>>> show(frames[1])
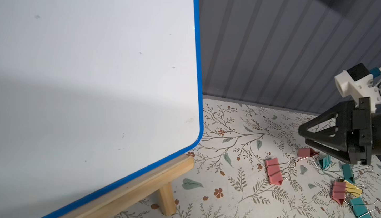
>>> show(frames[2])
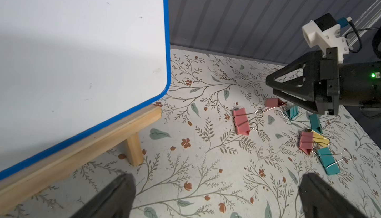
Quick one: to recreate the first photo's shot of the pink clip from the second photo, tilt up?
yes
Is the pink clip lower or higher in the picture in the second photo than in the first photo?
higher
